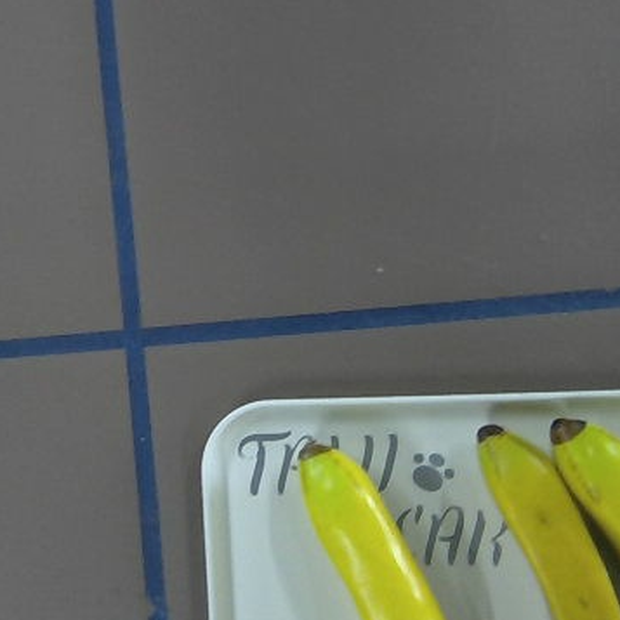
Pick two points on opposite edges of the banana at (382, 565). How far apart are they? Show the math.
True span ≈ 3.2 cm
Opposite edges: (344, 581), (411, 555)
Span in the image = √((411 - 344)² + (581 - 555)²) = 72 px
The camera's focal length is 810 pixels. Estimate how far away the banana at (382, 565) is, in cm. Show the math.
Distance from the camera = focal length × true span / span in the image = 810 × 3.2 / 72 = 36.0 cm
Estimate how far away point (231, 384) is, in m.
0.41
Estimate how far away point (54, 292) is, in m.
0.42
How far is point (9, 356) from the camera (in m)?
0.42
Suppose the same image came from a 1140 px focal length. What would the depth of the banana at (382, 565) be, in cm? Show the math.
Distance from the camera = focal length × true span / span in the image = 1140 × 3.2 / 72 = 50.7 cm
